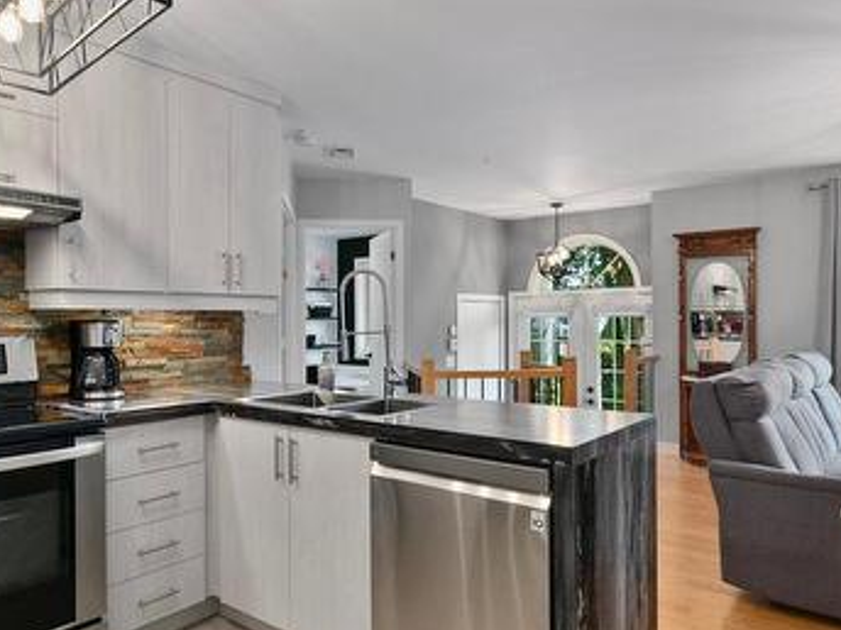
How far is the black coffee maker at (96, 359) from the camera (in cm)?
278.7
